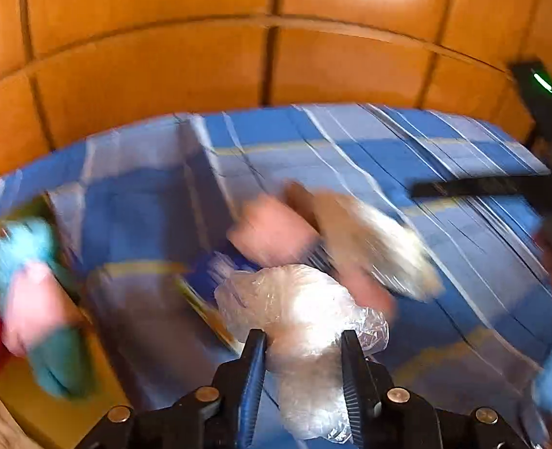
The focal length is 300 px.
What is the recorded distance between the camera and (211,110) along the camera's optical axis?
47.7 cm

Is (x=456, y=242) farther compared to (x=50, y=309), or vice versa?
(x=456, y=242)

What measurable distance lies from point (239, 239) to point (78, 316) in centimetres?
13.6

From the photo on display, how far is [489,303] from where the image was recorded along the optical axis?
0.230 meters

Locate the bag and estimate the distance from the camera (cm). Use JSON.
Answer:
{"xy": [303, 313], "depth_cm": 11.8}

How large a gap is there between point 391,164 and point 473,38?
0.509 meters

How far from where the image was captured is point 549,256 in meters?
0.142

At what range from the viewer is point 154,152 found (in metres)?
0.359

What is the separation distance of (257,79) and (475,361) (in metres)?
0.498

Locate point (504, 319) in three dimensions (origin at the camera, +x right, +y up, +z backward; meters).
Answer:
(0.223, -0.087, -0.216)

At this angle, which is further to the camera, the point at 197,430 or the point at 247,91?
the point at 247,91

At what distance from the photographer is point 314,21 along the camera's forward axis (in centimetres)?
41.9

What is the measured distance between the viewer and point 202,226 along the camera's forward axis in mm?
272

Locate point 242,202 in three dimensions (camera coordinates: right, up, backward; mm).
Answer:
(-33, 22, -296)

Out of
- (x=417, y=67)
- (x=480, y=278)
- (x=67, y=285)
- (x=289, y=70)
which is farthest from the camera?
(x=417, y=67)

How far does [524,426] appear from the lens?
134 millimetres

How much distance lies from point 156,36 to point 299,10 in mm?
226

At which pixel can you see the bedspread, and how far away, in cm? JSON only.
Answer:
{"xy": [472, 163], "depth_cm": 44.9}

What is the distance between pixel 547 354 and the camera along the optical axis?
7.27 inches
